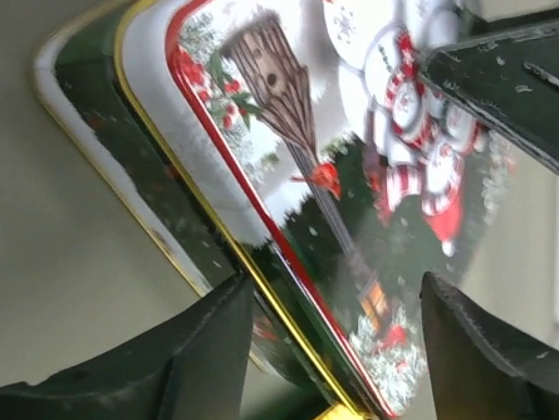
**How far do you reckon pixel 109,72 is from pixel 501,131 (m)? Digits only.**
0.132

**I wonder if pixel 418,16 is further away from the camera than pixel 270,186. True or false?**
true

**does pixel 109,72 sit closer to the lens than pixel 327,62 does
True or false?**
true

